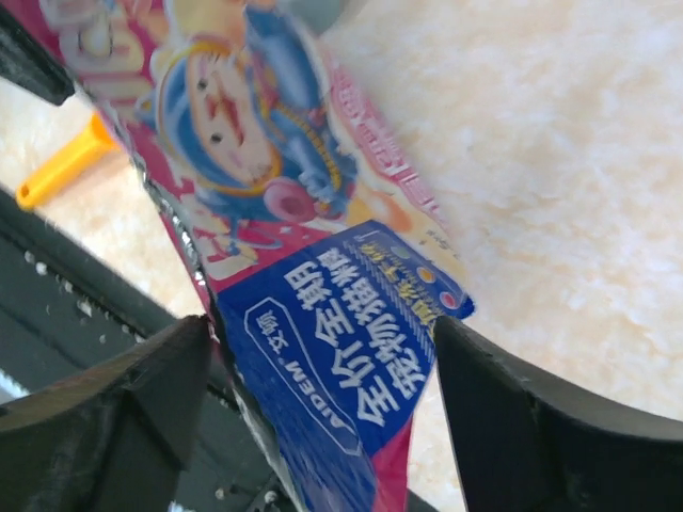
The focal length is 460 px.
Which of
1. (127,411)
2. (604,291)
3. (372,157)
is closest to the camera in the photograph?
(127,411)

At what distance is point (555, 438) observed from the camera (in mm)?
69

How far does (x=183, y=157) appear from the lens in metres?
0.20

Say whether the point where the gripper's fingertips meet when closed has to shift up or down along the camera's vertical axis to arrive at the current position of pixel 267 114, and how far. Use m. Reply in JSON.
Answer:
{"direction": "up", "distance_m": 0.100}

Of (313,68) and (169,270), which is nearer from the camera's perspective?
(313,68)

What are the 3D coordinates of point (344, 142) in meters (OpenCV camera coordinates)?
(0.002, -0.077, 0.314)

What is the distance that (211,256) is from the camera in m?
0.18

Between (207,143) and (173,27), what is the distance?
5.6cm

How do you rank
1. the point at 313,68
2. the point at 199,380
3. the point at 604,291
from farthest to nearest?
the point at 604,291 > the point at 313,68 > the point at 199,380

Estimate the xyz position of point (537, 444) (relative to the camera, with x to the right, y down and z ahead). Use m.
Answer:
(0.032, 0.031, 0.075)

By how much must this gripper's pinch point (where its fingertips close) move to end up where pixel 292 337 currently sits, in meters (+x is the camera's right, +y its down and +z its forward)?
(-0.013, 0.012, 0.039)

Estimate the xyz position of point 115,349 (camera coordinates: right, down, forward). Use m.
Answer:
(-0.229, 0.095, 0.459)

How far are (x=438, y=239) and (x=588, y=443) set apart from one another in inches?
10.37

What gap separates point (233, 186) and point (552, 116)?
13.63 inches

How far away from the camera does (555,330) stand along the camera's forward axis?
44.3 cm

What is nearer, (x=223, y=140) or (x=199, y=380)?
(x=199, y=380)

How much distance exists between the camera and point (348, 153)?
31.2cm

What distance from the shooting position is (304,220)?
9.39 inches

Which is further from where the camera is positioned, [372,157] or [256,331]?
[372,157]

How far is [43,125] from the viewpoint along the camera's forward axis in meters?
0.46

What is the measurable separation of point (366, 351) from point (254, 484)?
0.32 m

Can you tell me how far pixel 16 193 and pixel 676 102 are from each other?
63.4 centimetres

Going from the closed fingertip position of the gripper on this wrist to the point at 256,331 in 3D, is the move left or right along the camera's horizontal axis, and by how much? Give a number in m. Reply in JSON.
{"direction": "left", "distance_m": 0.025}

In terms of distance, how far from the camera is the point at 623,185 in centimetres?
43.6

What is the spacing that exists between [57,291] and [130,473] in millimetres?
449

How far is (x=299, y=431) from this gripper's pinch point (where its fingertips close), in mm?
48

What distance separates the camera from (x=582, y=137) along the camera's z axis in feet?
1.43
